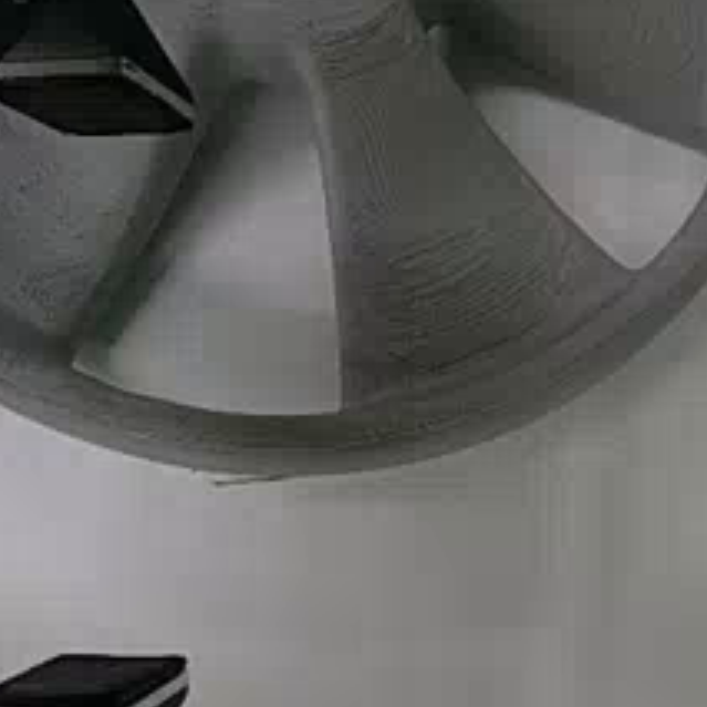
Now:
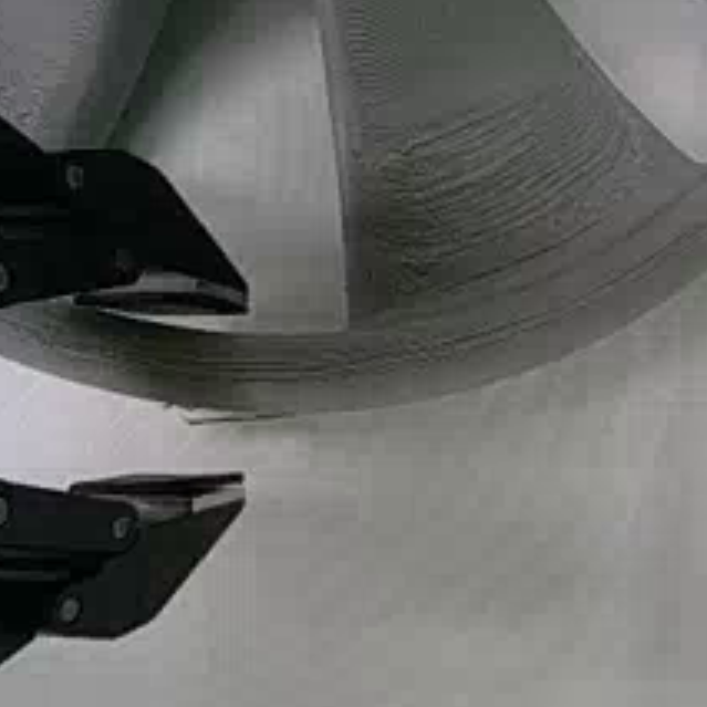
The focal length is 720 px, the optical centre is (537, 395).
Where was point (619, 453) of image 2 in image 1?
[567, 501]
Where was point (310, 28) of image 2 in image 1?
[310, 159]
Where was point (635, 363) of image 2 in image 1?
[580, 427]
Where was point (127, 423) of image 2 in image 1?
[160, 484]
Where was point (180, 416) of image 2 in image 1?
[207, 479]
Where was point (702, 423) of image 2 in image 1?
[635, 475]
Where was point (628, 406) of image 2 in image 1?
[575, 463]
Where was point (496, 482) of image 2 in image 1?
[466, 528]
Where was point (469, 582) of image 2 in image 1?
[445, 611]
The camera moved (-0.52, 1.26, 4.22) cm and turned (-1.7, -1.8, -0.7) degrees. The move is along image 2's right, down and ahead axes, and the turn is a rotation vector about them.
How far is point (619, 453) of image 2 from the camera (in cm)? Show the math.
In image 1: (567, 501)
Lens distortion: small
With the camera's turn undone = (567, 501) rotated by (1.7, 1.8, 0.7) degrees = (588, 480)
Parallax in x = 588 - 619 = -31 px
Pixels from centre = 588 - 537 = 51 px
Depth = (focal length · move right - pixels from centre · move ahead) / parallax = (720 · (-0.52) - 51 · 4.22) / (-31) = (-374.4 - 215.22) / (-31) = -589.62 / (-31) = 19.0 cm
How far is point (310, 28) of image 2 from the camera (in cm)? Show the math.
In image 1: (310, 159)
Lens distortion: small
With the camera's turn undone = (310, 159) rotated by (1.7, 1.8, 0.7) degrees = (335, 135)
Parallax in y = 135 - 28 = 107 px
Pixels from centre = 135 - 395 = -260 px
Depth = (focal length · move down - pixels from centre · move ahead) / parallax = (720 · 1.26 - (-260) · 4.22) / 107 = (907.2 - (-1097.2)) / 107 = 2004.4 / 107 = 18.7 cm
